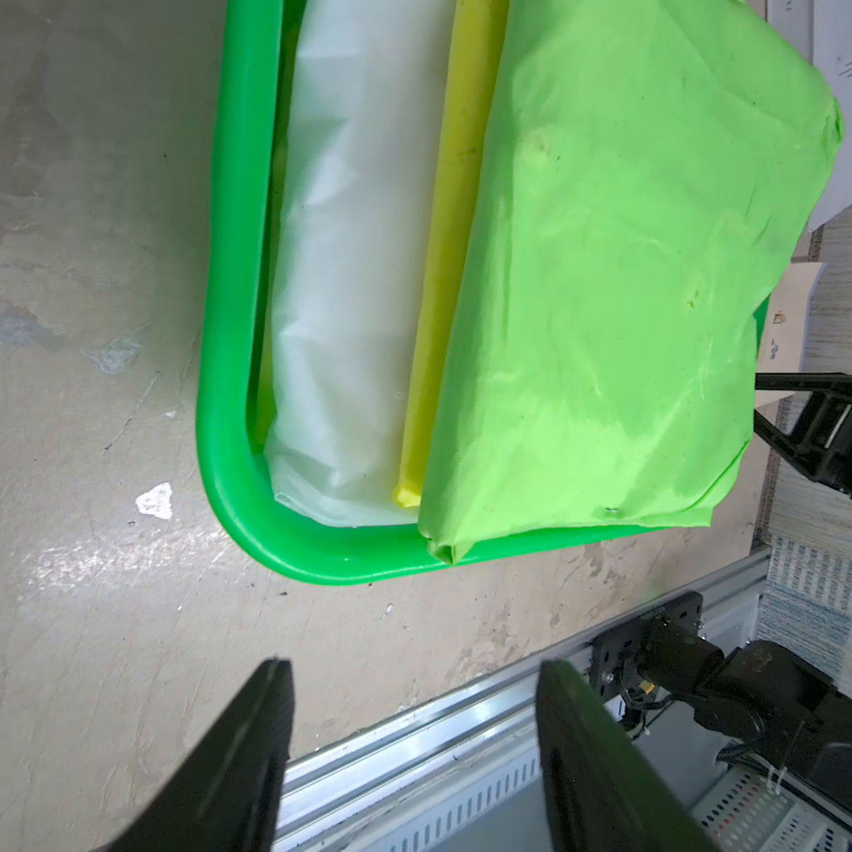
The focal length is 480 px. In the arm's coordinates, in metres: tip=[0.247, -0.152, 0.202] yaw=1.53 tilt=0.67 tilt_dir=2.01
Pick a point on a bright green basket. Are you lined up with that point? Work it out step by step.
Bright green basket: at (302, 548)
Where the gripper would land, going straight down: (281, 533)
Offset right in the picture ≈ 0.007 m
Offset up in the picture ≈ -0.007 m
Picture right, in the arm's axes = (cos(yaw), sin(yaw)) = (cos(1.53), sin(1.53)) = (0.041, 0.999)
Picture up, in the arm's axes = (-sin(yaw), cos(yaw)) = (-0.999, 0.041)
Move = offset right · picture right + offset up · picture up = 0.007 · (0.041, 0.999) + (-0.007) · (-0.999, 0.041) = (0.007, 0.007) m
New position = tip + move = (0.247, -0.152) + (0.007, 0.007) = (0.254, -0.145) m
Distance to move = √(0.007² + 0.007²) = 0.010 m
Lined up (within 0.02 m)? 0.010 < 0.02, so yes
